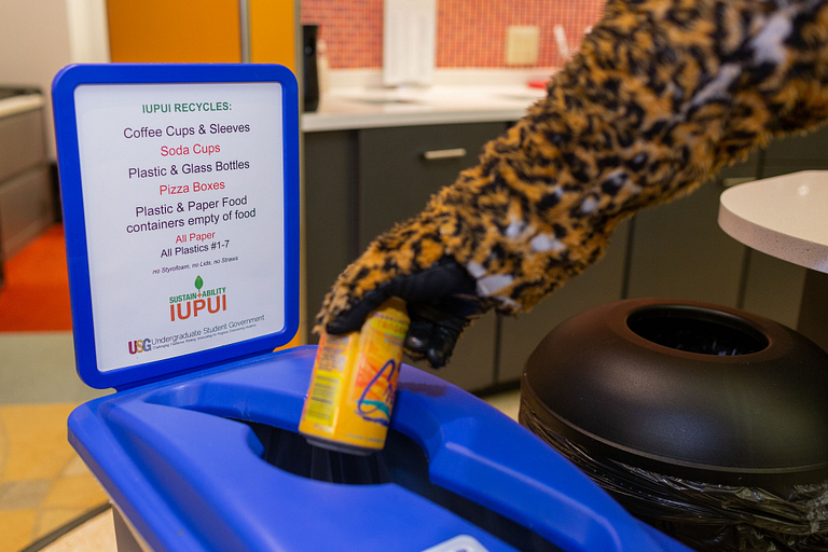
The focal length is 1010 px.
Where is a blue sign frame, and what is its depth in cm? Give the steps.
Location: (78, 209)
Endpoints: (162, 377), (171, 64)
Span in pixels = √((171 - 162)² + (377 - 64)²) = 313 px
True span ≈ 28.4 cm
Depth = focal length · true span / span in pixels = 1010 · 28.4 / 313 = 91.6 cm
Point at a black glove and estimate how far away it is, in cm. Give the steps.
Location: (425, 308)
Endpoints: (326, 326), (485, 302)
Span in pixels = √((485 - 326)² + (326 - 302)²) = 161 px
True span ≈ 13.7 cm
Depth = focal length · true span / span in pixels = 1010 · 13.7 / 161 = 85.9 cm
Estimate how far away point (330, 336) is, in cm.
86.2
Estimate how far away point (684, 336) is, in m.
1.169
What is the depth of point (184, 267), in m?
0.954
